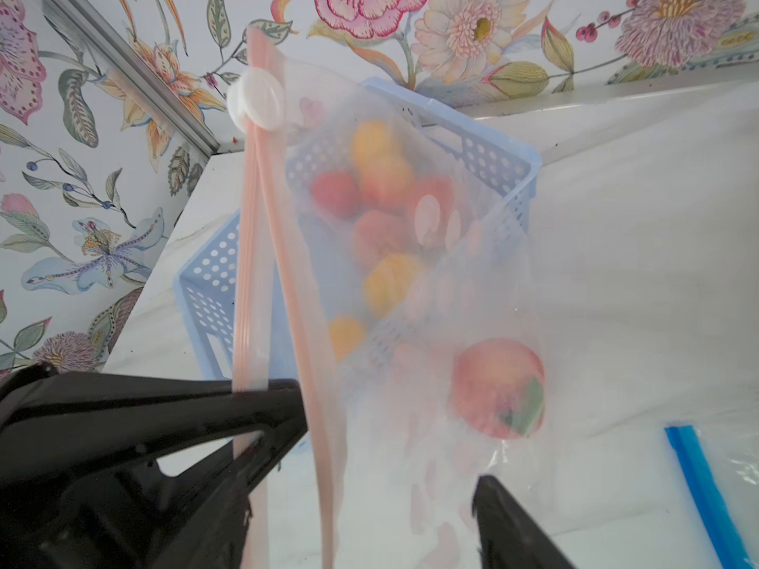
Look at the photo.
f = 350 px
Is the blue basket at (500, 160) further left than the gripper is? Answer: No.
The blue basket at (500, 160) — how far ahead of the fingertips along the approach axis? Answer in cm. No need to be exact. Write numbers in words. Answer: Twenty-eight centimetres.
